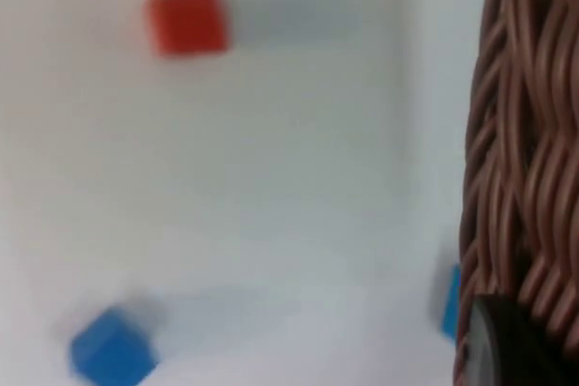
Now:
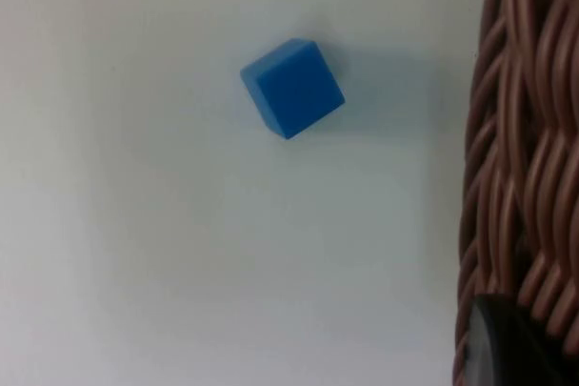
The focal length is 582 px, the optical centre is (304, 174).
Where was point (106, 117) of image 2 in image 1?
out of view
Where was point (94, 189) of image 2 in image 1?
out of view
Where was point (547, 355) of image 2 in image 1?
on the gripper
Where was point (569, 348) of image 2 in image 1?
on the gripper
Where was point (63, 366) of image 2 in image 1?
out of view
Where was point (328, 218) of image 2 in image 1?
out of view
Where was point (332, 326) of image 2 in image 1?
out of view
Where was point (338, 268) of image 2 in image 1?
out of view
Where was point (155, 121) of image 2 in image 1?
out of view
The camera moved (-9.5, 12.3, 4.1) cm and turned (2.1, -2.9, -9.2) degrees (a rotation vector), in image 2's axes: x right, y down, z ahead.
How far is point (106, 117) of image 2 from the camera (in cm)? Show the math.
In image 1: out of view, so can't triangulate
Estimated depth ≈ 24.3 cm
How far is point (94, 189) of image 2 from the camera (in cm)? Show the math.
In image 1: out of view, so can't triangulate
Estimated depth ≈ 24.7 cm
